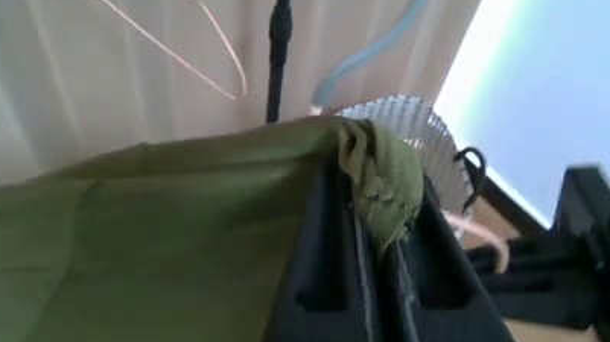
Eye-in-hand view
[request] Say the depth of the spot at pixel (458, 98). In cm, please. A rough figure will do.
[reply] 157 cm.
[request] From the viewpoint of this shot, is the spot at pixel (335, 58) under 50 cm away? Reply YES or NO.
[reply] NO.
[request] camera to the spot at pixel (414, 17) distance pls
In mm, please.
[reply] 1263 mm.
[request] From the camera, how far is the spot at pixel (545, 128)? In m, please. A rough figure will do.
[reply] 1.35 m.
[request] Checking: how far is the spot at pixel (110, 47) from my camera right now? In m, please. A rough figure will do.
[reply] 0.80 m.
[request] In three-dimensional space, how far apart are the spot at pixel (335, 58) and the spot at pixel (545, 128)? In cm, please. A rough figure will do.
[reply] 64 cm.
